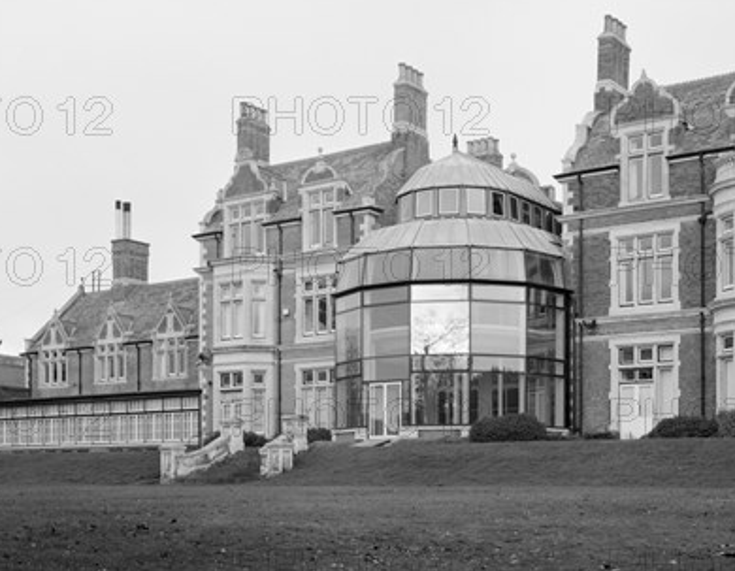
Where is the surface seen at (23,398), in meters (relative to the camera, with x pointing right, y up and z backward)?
(-15.72, -5.16, -67.06)

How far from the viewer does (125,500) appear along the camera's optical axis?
26421 millimetres

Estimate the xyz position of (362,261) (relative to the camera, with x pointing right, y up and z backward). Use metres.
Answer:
(-0.15, 0.78, -45.82)

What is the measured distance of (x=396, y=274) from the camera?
44.6 metres

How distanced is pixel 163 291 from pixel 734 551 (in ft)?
170

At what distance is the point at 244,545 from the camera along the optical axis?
60.3ft

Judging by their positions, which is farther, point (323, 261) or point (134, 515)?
point (323, 261)

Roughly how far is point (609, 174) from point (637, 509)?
2273 cm

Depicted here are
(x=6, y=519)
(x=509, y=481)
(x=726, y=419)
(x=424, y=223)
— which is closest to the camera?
(x=6, y=519)

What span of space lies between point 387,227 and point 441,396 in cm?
745

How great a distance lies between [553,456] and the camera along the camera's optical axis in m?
33.5

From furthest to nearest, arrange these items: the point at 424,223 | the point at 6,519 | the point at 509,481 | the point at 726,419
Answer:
the point at 424,223, the point at 726,419, the point at 509,481, the point at 6,519

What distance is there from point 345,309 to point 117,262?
27.0 metres

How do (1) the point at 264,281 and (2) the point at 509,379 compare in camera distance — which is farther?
(1) the point at 264,281

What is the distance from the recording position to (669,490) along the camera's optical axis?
87.0 ft

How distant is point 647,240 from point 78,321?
1361 inches

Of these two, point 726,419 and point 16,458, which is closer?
point 726,419

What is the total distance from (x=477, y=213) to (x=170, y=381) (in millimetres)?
21013

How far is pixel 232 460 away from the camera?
3989 cm

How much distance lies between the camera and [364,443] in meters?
41.1

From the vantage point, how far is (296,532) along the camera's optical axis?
63.4 feet

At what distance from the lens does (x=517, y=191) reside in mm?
47869

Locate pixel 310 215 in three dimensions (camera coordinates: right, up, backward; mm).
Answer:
(-2104, 2557, -53105)
